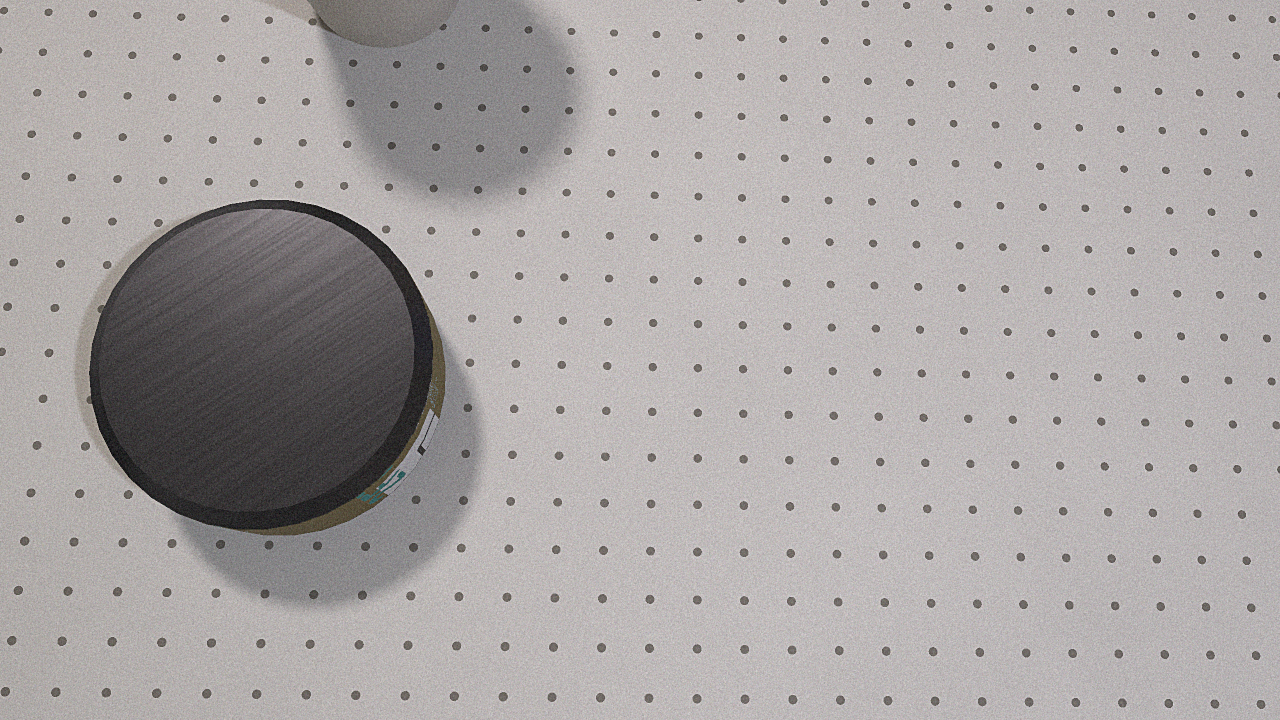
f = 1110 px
Point (27, 244): less than 600 mm from camera?
Answer:
yes
Point (310, 325) is how far from the camera?
Answer:
Close to 278 mm.
please estimate depth for the can located at (267, 369)
Answer:
The camera is 276 mm from the can located at (267, 369).
If you measured straight from the can located at (267, 369) to point (27, 244) with a ruler, what would you get?
Answer:
~97 mm
How far is point (329, 614) from me, looking through this camera?
Answer:
Around 298 mm.
